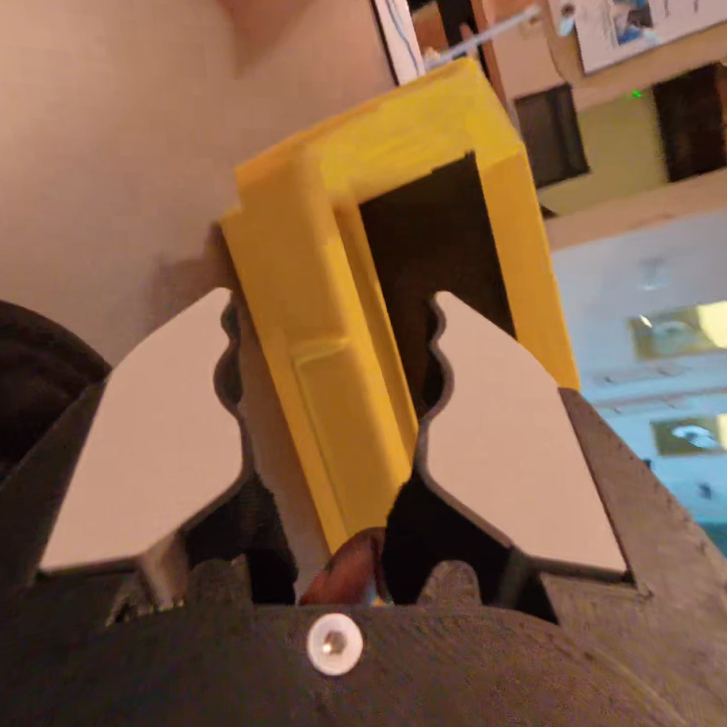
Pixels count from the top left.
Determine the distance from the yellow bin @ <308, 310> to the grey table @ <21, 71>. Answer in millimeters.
About 101 mm.
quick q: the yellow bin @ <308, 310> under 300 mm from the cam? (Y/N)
Y.
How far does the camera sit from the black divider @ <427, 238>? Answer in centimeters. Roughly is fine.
About 27 cm.
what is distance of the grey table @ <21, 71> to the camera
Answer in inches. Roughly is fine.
About 4 in.
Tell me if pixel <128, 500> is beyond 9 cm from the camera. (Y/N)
N.
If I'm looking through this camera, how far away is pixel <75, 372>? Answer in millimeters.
About 98 mm.
